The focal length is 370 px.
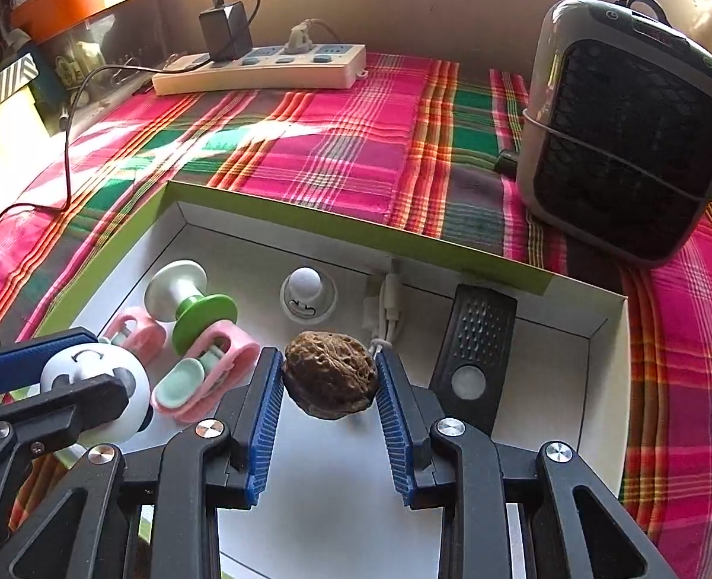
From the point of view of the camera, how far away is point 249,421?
0.082 m

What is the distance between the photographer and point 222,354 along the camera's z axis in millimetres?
136

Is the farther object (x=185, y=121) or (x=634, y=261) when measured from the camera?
(x=185, y=121)

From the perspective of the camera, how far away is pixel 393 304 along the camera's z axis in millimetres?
153

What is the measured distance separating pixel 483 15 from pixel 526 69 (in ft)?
0.281

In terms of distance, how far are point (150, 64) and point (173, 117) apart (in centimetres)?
27.7

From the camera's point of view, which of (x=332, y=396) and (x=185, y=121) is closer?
(x=332, y=396)

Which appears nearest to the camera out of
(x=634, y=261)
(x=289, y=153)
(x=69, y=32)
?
(x=634, y=261)

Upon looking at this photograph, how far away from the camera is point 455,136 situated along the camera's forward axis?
255mm

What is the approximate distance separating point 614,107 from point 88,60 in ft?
1.974

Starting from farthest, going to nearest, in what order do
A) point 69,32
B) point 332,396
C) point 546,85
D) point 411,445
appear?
point 69,32
point 546,85
point 332,396
point 411,445

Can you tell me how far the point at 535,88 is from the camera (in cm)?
15.0

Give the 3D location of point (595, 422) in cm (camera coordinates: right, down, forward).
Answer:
(9.7, 5.4, 11.7)

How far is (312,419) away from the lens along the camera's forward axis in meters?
0.139

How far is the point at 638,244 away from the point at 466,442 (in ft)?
0.527

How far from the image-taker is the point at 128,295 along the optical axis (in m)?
0.175

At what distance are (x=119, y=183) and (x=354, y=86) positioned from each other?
23.4cm

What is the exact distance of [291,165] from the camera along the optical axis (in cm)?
23.7

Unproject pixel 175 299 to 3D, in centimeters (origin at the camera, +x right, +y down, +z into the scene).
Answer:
(-7.8, 0.5, 14.5)

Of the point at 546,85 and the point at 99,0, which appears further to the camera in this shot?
the point at 99,0

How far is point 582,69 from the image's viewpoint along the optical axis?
11.8 centimetres

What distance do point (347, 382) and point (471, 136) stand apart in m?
0.230

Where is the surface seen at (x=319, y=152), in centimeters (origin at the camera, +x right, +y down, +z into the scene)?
(-2.4, -9.6, 24.3)
